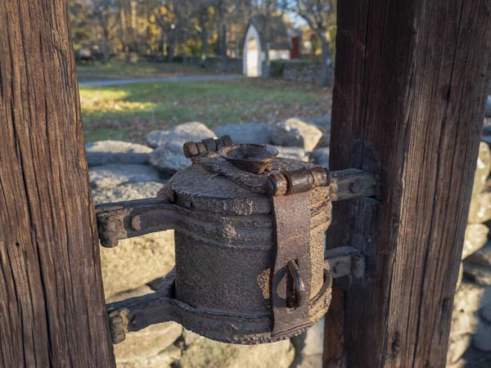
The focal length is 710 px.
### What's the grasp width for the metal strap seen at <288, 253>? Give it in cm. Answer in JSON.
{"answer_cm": 4.4}

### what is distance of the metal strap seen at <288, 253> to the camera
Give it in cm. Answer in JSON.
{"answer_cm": 85.9}

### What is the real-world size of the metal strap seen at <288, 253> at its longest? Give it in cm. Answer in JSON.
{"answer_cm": 17.1}

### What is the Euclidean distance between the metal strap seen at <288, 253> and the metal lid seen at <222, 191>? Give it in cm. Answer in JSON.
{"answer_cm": 10.9}

